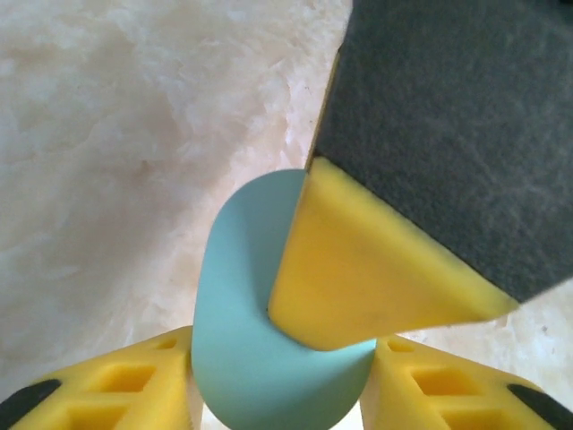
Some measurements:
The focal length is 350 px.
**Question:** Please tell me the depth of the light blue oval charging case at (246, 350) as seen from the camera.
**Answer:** 73 mm

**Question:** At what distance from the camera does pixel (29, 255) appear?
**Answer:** 207 mm

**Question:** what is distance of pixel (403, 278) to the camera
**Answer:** 50 mm

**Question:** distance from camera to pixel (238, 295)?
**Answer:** 73 mm

